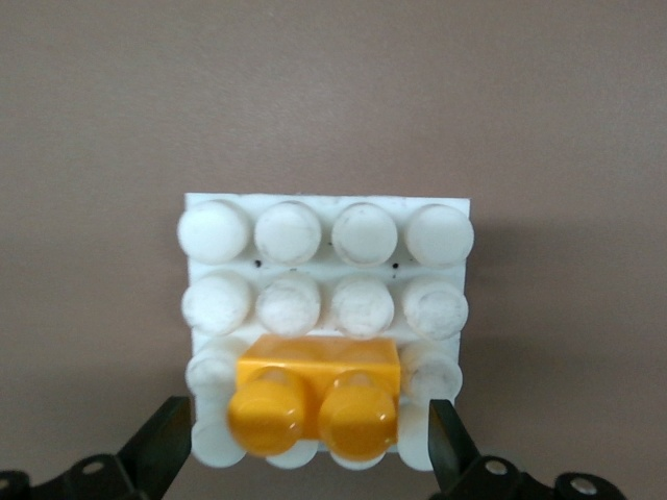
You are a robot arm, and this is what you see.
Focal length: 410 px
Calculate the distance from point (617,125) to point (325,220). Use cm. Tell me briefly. Point (617,125) and point (325,220) sit about 13.7 centimeters from each other.
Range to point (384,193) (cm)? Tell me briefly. The estimated depth of point (384,193) from the camera is 18.4 centimeters.
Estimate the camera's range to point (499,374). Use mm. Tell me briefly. Looking through the camera, point (499,374) is about 199 millimeters away.
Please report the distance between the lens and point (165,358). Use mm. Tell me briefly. The range from the camera to point (165,358) is 198 millimeters.
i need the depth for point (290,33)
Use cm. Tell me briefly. The estimated depth of point (290,33) from the camera is 17.2 centimeters.
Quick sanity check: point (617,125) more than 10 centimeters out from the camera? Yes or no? yes
